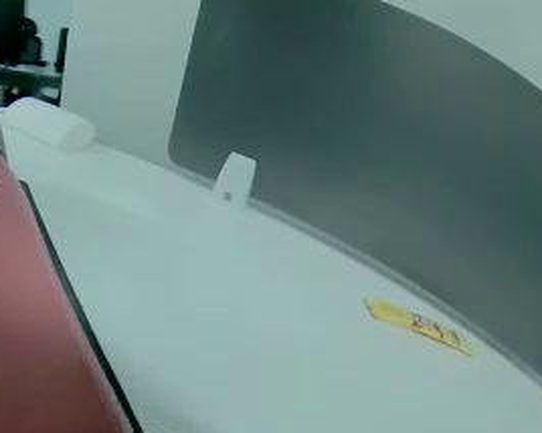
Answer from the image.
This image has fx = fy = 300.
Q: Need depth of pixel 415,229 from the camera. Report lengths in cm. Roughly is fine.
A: 35 centimeters
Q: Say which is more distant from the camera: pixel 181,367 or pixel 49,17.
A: pixel 49,17
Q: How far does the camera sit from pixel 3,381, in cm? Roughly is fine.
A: 8 centimeters
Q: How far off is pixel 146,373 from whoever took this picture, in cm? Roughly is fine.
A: 13 centimeters
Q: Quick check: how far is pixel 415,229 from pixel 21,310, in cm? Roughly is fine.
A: 37 centimeters
